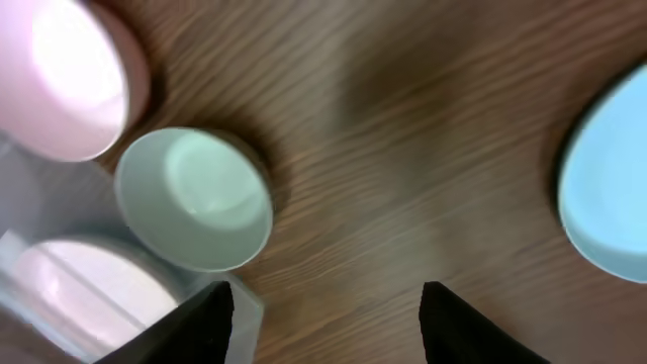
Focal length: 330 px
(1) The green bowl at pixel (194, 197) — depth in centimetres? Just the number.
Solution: 29.2
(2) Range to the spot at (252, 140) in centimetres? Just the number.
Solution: 26.1
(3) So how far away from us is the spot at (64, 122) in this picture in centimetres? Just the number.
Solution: 26.0
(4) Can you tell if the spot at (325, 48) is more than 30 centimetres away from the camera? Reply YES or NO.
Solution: NO
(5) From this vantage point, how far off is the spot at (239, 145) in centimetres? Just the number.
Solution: 24.6
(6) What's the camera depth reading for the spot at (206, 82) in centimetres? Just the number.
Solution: 24.6
